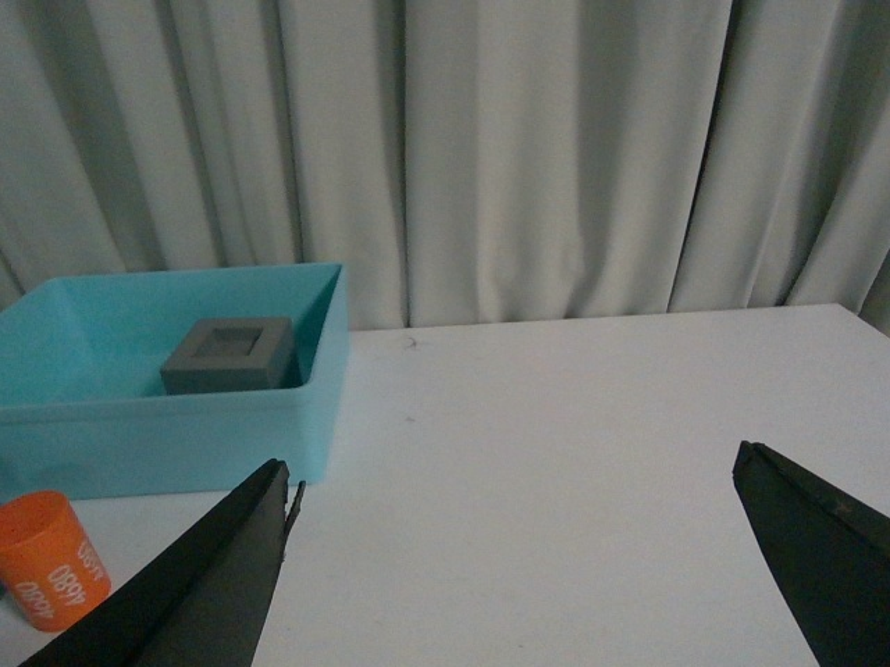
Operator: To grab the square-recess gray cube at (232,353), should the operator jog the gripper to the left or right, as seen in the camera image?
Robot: left
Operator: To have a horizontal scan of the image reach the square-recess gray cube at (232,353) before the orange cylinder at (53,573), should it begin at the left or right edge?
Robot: right
